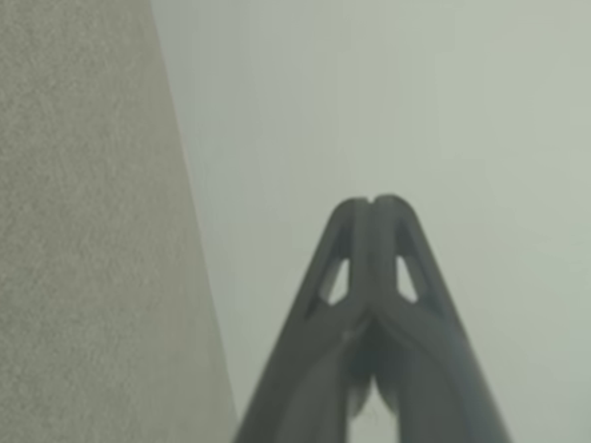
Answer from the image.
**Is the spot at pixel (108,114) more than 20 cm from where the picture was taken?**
Yep

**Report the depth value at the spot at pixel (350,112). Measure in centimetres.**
64.3 cm

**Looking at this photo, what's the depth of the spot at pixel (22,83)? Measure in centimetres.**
25.3 cm

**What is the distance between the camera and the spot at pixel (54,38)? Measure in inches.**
10.8 in

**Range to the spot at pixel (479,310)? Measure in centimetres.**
77.8 cm

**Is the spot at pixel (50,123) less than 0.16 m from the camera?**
Nope

